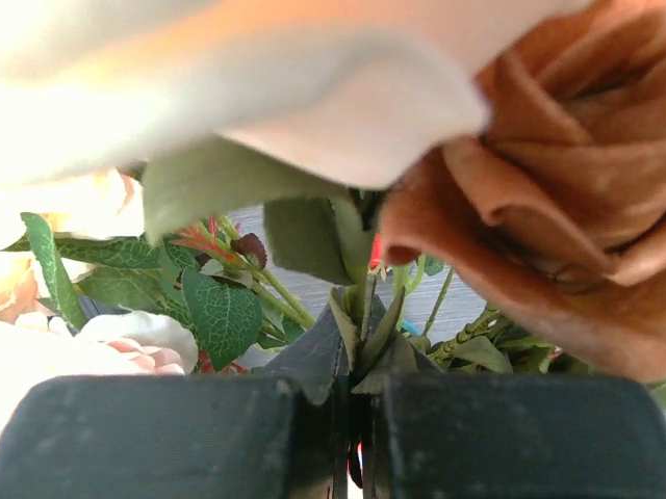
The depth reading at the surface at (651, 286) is 64 mm.
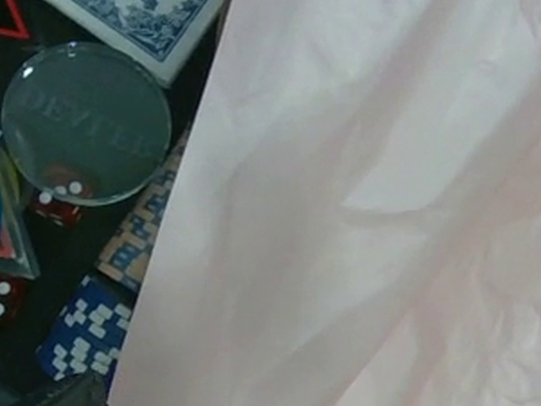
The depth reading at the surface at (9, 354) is 278 mm.
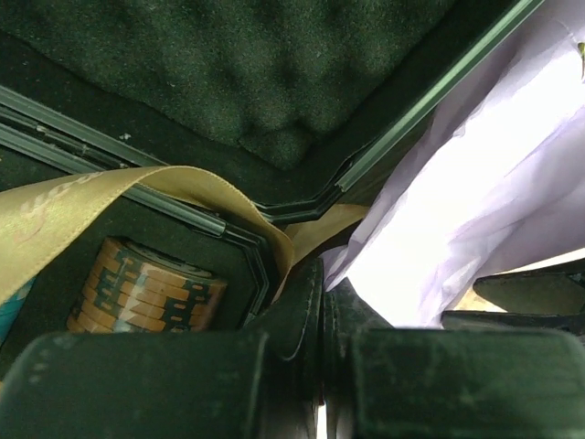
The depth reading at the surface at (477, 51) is 96 mm.
